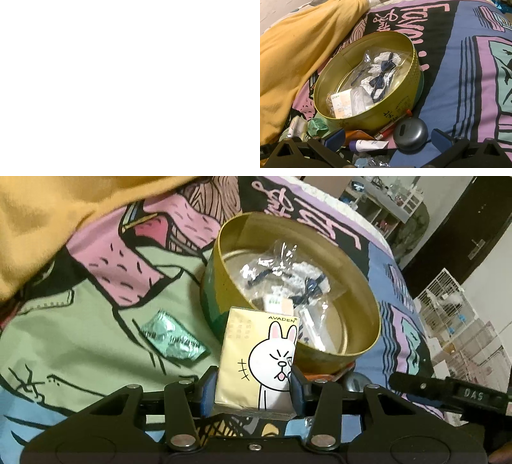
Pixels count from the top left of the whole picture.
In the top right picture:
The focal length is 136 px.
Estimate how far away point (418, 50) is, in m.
0.366
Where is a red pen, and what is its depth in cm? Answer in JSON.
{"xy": [391, 126], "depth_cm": 24.8}
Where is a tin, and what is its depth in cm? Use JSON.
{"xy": [400, 106], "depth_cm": 23.9}
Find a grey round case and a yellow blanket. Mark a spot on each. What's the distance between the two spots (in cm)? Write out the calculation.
Grey round case: pixel (410, 134), depth: about 21.2 cm
Yellow blanket: pixel (290, 53), depth: about 41.4 cm
Offset across the image: about 48.5 cm
Depth offset = 41.4 - 21.2 = 20.2 cm
Straight-line distance = sqrt(offset across the image^2 + depth offset^2) = sqrt(48.5^2 + 20.2^2) = 52.5 cm
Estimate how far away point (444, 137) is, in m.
0.104
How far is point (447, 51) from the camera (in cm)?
31.5
